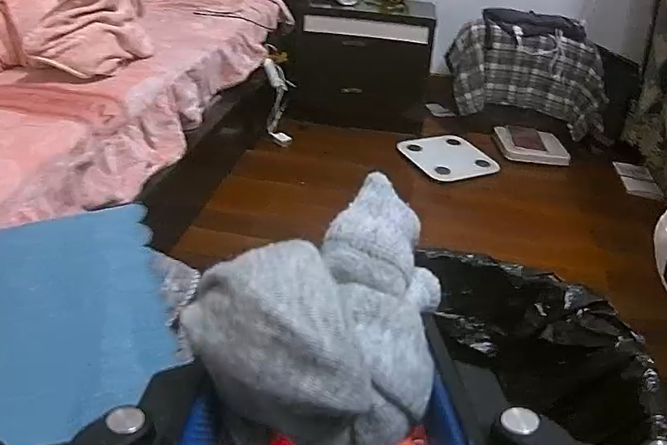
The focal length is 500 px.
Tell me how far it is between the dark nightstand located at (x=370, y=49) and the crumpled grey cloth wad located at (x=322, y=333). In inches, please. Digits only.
70.2
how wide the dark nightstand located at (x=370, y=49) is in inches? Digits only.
20.7
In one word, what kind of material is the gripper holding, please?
Fabric
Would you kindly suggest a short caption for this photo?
Robot gripper tidying a bedroom
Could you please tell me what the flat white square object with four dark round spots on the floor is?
It appears to be a bathroom scale.
